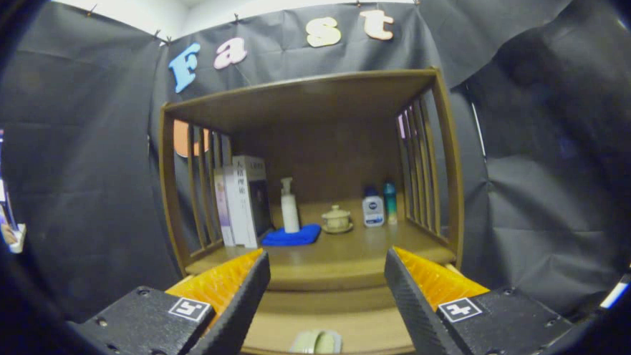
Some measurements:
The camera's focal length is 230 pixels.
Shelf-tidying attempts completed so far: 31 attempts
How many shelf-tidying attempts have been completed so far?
31 attempts
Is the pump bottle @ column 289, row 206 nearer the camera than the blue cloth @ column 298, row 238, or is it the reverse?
the blue cloth
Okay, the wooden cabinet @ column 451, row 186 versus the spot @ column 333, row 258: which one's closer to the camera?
the wooden cabinet
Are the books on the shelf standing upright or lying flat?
Standing upright
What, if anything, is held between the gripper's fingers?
Nothing
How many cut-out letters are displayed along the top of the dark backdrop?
There are four cut-out letters.
